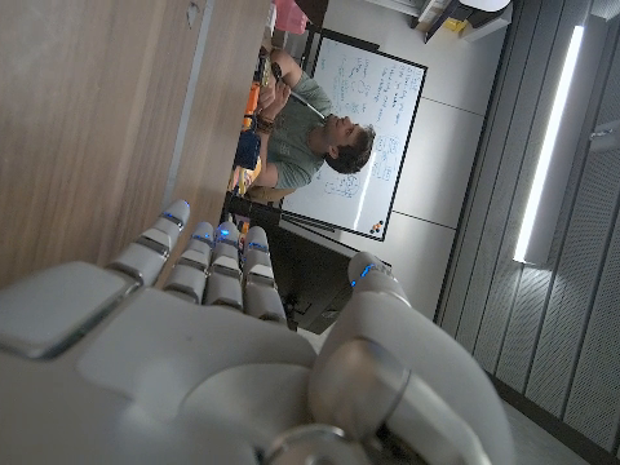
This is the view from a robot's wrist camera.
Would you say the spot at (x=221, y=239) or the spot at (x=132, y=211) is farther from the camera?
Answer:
The spot at (x=132, y=211), I'd say.
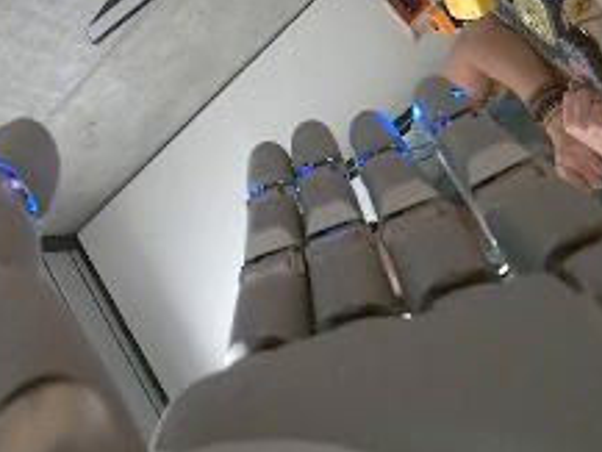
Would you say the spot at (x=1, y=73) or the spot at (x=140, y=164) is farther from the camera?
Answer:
The spot at (x=140, y=164), I'd say.
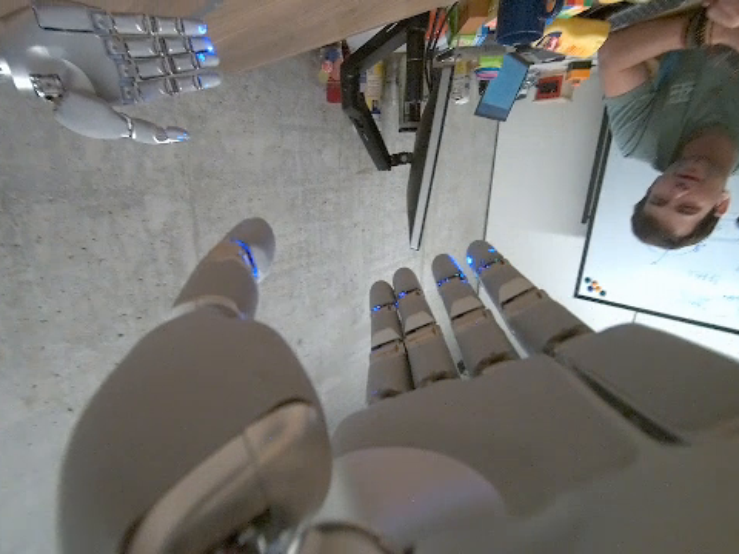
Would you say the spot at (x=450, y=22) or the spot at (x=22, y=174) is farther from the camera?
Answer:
The spot at (x=450, y=22), I'd say.
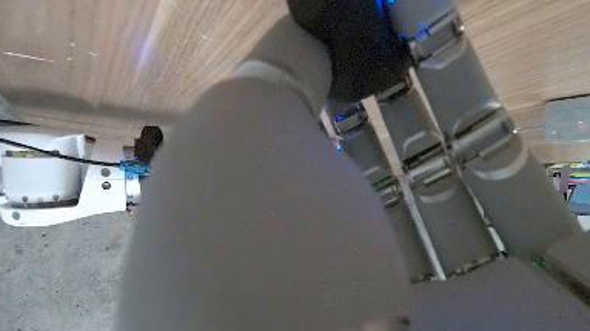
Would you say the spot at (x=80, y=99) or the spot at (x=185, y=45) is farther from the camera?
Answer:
The spot at (x=80, y=99), I'd say.
